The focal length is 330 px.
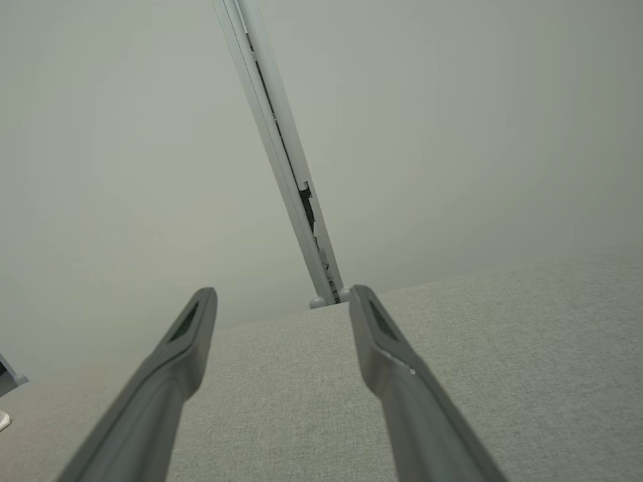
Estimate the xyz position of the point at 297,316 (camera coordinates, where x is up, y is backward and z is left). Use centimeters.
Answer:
(-10.8, -47.0, 3.5)

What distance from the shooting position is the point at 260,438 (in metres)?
0.277

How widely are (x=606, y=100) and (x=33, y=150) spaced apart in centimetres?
110.5

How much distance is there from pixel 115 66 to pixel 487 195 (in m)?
0.763

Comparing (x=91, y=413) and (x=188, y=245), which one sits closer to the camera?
(x=91, y=413)

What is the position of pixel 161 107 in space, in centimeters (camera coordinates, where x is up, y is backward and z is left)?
(26.6, -61.6, 31.8)

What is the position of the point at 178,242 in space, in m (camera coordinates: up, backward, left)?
(-0.004, -0.714, 0.325)

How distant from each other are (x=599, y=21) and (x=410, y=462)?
76.6 cm

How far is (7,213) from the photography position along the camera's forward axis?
0.674 meters

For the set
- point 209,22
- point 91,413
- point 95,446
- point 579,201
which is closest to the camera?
point 95,446

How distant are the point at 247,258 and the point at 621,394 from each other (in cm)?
61.8

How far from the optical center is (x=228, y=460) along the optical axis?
0.866 feet

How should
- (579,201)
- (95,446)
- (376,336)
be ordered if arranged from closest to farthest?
(95,446) → (376,336) → (579,201)

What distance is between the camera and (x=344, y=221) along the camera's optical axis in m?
0.712

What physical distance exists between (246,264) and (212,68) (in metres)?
0.407

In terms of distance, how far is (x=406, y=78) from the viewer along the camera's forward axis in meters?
0.609

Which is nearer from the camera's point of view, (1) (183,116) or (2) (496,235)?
(1) (183,116)

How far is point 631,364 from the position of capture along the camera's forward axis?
0.852 ft

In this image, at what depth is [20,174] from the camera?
0.645m

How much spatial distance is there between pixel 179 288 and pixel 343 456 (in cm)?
62.2

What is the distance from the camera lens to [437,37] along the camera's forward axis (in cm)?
58.4

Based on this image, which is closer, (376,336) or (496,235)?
(376,336)

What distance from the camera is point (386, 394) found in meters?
0.081
